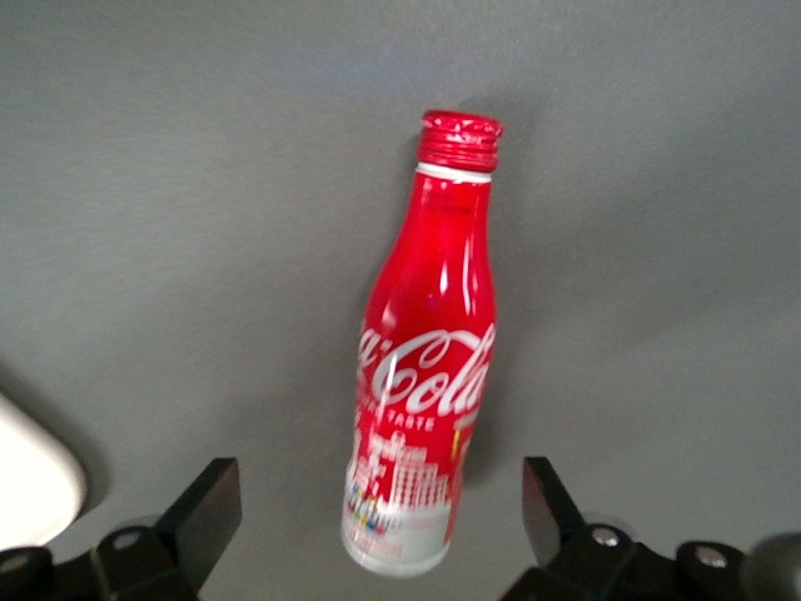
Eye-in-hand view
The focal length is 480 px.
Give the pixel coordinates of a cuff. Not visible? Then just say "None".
None
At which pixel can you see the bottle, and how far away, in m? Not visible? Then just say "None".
x=424, y=376, 0.16 m
